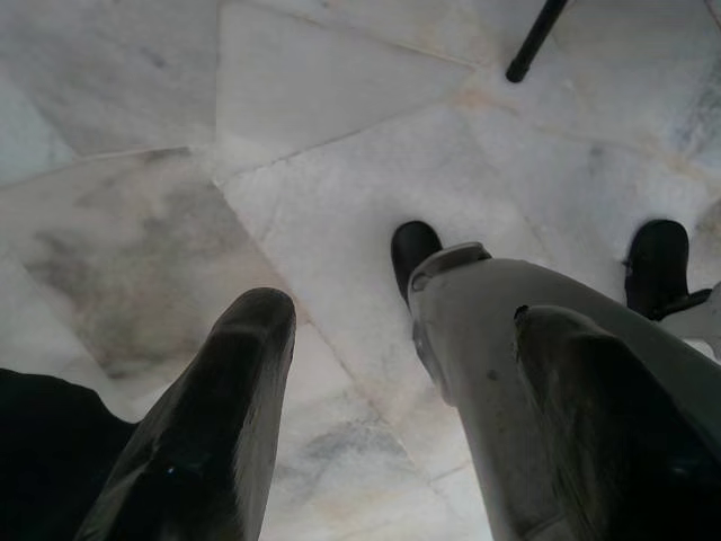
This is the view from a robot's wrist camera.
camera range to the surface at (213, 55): 59.8 centimetres.
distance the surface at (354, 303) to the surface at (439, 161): 22.5 centimetres.
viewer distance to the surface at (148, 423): 6.1 centimetres.
